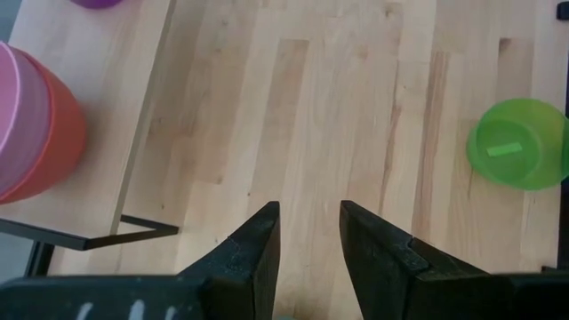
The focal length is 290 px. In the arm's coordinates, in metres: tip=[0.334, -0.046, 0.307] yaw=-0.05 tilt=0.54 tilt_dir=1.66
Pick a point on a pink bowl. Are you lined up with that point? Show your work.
Pink bowl: at (24, 93)
Going straight down, the gripper lands at: (314, 215)
Offset right in the picture ≈ -0.224 m
Offset up in the picture ≈ 0.094 m
Picture right, in the arm's axes = (cos(yaw), sin(yaw)) = (cos(-0.05), sin(-0.05)) = (0.999, -0.050)
Picture up, in the arm's axes = (-sin(yaw), cos(yaw)) = (0.050, 0.999)
Move = offset right · picture right + offset up · picture up = -0.224 · (0.999, -0.050) + 0.094 · (0.050, 0.999) = (-0.219, 0.105) m
Target = tip + move = (0.334, -0.046) + (-0.219, 0.105) = (0.115, 0.059) m
Length of the move = √((-0.219)² + 0.105²) = 0.243 m
Lined up (within 0.02 m)? 0.243 ≥ 0.02, so no
